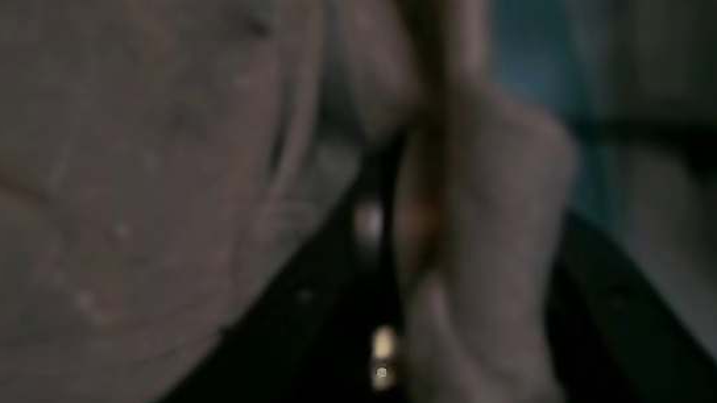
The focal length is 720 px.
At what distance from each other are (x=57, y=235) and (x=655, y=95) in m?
0.119

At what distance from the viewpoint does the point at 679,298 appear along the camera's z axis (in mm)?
132

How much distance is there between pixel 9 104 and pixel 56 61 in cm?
1.3

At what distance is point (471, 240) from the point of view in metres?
0.089

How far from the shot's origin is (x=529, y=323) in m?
0.084

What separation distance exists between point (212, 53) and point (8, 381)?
0.077 m

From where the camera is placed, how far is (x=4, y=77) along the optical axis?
0.499 feet

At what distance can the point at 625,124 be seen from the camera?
0.440ft

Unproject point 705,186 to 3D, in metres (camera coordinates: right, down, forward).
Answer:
(0.066, -0.003, 0.130)

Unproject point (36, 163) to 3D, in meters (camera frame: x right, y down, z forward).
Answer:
(-0.062, -0.007, 0.152)

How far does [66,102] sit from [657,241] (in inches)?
4.63

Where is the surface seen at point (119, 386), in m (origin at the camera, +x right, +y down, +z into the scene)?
(-0.045, 0.036, 0.147)

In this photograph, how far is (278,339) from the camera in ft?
0.242

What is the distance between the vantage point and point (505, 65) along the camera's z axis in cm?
14.1

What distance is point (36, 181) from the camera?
0.152 metres

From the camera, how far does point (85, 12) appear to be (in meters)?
0.148
